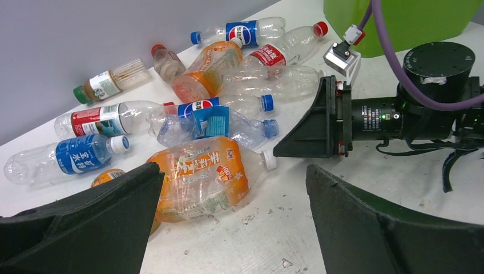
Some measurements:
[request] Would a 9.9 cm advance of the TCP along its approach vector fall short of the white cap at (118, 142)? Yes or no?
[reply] Yes.
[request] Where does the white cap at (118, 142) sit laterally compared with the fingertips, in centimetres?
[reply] left by 22
